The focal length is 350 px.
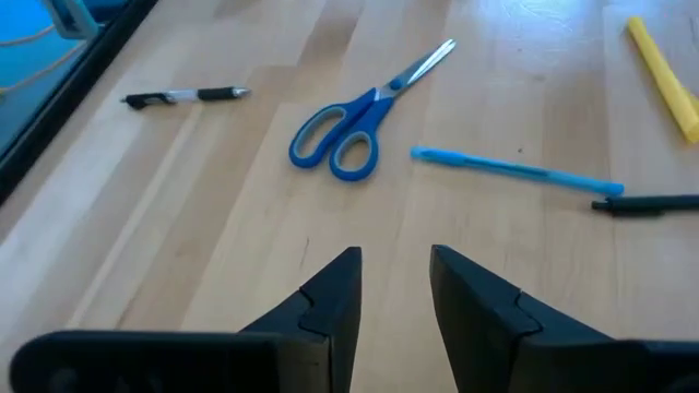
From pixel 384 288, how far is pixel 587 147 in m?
0.19

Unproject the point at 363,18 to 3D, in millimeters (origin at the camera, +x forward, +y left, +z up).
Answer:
(389, -12, 201)

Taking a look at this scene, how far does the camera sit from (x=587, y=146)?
270 mm

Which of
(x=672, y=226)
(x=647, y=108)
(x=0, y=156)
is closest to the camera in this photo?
(x=672, y=226)

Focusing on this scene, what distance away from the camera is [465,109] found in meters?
0.30

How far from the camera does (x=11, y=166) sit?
1.155ft

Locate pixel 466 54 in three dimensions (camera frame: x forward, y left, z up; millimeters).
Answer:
(336, -109, 140)

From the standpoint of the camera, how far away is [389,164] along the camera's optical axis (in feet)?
0.96

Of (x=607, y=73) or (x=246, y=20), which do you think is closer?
(x=607, y=73)

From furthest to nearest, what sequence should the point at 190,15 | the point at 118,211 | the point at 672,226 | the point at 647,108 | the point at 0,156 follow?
the point at 190,15 → the point at 0,156 → the point at 118,211 → the point at 647,108 → the point at 672,226

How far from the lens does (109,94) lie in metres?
0.40

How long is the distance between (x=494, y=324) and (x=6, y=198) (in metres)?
0.46

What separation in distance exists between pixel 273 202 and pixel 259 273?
2.36 inches

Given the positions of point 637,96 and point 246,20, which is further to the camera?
point 246,20

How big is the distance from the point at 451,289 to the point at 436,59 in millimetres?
302

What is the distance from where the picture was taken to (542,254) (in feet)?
0.78

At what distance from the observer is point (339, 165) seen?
29.0 cm

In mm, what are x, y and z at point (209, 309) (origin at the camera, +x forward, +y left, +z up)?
(258, 105, -80)

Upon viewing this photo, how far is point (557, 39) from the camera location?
32.6 centimetres

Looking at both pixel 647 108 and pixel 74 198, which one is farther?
pixel 74 198

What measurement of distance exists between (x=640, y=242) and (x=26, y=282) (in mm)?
471

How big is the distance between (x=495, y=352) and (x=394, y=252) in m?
0.19

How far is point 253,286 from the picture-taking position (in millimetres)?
260
